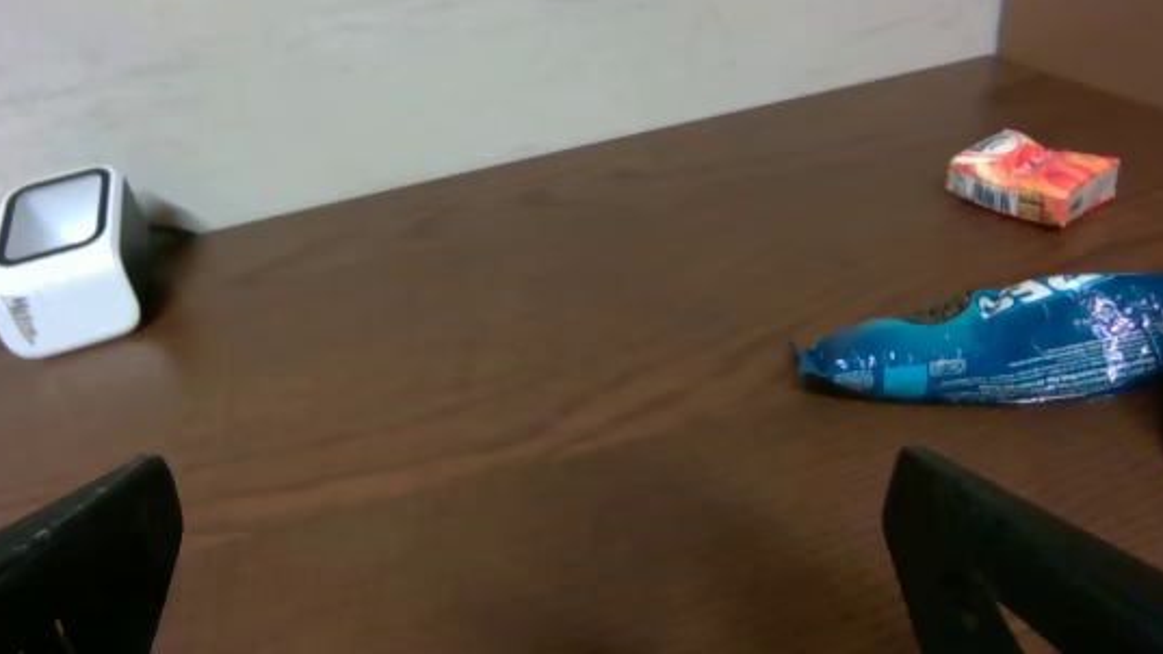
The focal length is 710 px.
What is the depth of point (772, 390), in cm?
33.9
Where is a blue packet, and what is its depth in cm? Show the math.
Pixel: (1064, 336)
Endpoints: (1005, 288), (1018, 402)
Apparent size = sqrt((1018 - 1005)^2 + (402 - 288)^2) = 115 px
True size ≈ 4.9 cm
Distance from the camera = focal length * true size / apparent size = 710 * 4.9 / 115 = 30.3 cm
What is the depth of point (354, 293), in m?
0.489
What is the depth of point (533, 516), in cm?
30.0
